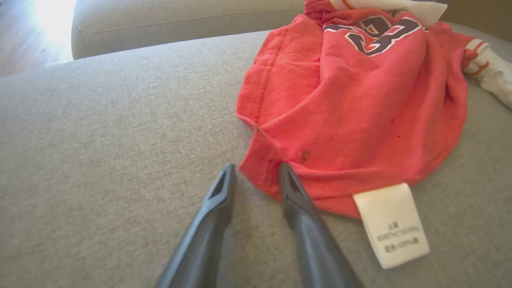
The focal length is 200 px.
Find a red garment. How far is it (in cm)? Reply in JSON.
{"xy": [353, 112], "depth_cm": 11.4}
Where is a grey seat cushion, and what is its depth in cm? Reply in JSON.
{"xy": [123, 132], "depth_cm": 12.7}
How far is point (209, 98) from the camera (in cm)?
15.3
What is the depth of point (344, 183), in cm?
9.5
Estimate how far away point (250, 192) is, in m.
0.10
